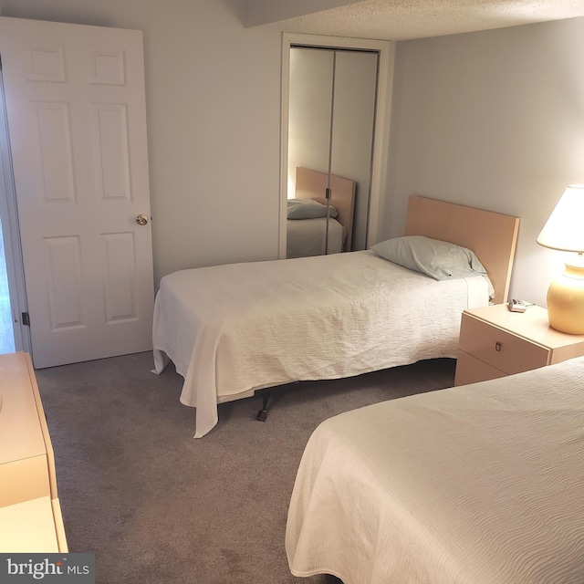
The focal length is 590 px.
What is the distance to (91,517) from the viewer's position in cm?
231

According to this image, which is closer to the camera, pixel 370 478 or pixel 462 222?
pixel 370 478

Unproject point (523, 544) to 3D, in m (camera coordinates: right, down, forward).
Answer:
(0.51, 0.56, 1.31)

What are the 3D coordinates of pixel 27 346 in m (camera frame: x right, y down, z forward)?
(-1.59, 0.33, 3.57)

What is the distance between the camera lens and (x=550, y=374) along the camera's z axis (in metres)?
2.16

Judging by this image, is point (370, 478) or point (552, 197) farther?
point (552, 197)

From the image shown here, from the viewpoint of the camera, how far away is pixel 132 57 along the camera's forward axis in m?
3.36

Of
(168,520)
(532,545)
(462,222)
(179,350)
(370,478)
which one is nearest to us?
(532,545)

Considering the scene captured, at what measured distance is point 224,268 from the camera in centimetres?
355

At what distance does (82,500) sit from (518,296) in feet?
8.30

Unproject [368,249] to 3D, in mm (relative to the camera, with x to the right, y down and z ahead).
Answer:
(566, -315, 4414)

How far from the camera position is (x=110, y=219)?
140 inches

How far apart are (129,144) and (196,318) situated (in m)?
1.28

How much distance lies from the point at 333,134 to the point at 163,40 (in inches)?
50.4

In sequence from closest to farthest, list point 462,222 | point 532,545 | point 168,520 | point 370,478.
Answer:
point 532,545
point 370,478
point 168,520
point 462,222

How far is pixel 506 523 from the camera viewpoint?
1371mm

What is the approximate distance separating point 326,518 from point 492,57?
9.22 ft

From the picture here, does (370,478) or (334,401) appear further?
(334,401)

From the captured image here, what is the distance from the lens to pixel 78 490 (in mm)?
2467

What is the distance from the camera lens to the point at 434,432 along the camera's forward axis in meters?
1.74

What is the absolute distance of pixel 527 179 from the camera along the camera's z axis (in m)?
3.28

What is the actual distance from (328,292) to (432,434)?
1485mm

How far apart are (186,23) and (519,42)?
1.91 m
